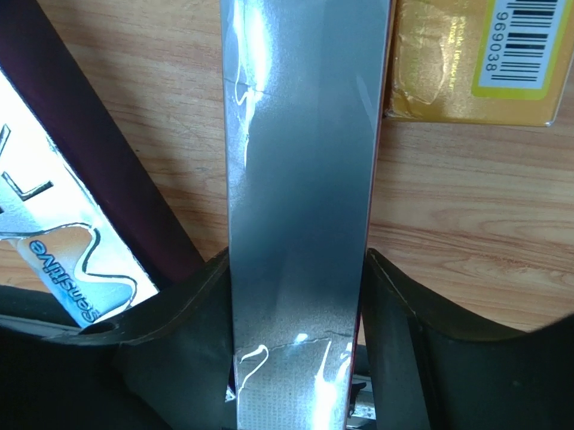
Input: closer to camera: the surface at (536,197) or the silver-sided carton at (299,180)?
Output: The silver-sided carton at (299,180) is closer to the camera.
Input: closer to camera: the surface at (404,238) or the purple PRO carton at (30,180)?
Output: The purple PRO carton at (30,180) is closer to the camera.
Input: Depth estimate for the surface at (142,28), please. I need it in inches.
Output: It's 5.7 in away.
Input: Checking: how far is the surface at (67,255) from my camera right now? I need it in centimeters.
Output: Roughly 14.5 cm from the viewpoint.
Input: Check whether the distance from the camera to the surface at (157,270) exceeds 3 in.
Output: yes
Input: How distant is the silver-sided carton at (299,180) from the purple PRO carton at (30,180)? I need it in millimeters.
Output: Just about 93 mm.
